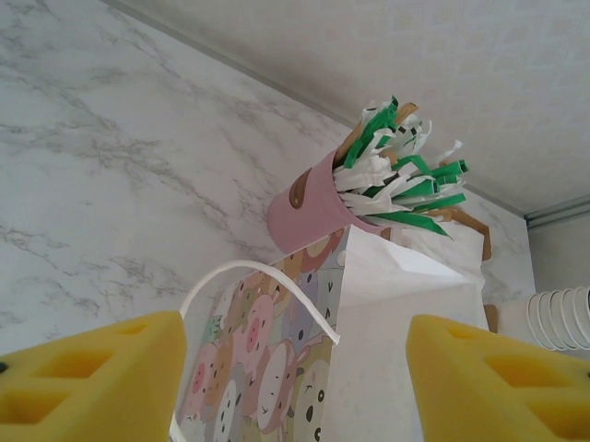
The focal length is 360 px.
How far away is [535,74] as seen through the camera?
51.6 cm

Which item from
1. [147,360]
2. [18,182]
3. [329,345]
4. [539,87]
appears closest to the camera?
[147,360]

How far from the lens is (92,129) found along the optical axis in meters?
0.421

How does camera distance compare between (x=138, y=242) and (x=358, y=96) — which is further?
(x=358, y=96)

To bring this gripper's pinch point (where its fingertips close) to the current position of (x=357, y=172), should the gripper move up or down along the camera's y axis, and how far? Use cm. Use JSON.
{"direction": "up", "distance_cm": 7.4}

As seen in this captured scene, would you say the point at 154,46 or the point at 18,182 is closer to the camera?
the point at 18,182

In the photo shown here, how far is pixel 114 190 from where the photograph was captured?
0.412m

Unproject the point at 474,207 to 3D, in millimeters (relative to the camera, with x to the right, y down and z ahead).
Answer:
(385, -27, 760)

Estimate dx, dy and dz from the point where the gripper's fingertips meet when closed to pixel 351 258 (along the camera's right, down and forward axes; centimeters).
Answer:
(3.7, -0.5, 14.1)

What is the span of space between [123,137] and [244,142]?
0.529 ft

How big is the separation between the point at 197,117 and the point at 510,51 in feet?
1.440

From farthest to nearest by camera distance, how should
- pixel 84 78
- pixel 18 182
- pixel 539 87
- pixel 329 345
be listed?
1. pixel 539 87
2. pixel 84 78
3. pixel 18 182
4. pixel 329 345

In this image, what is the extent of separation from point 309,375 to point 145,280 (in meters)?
0.271

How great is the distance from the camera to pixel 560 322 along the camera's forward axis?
51.2cm

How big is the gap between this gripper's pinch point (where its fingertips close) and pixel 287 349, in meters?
0.138

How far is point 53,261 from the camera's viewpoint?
362mm

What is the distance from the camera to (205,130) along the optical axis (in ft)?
1.624

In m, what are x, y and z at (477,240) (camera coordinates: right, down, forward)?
(0.333, 0.037, 0.648)

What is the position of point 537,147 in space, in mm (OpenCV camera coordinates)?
(454, -134, 660)

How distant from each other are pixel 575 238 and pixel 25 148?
3.372ft

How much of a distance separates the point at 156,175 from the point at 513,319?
579mm

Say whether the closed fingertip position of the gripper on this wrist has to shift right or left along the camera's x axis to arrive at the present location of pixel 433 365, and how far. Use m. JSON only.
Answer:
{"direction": "right", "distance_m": 0.030}

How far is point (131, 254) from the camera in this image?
15.76 inches

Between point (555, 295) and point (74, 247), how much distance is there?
644mm

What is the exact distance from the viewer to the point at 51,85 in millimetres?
412

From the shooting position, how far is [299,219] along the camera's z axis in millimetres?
434

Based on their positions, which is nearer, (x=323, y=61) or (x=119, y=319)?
(x=119, y=319)
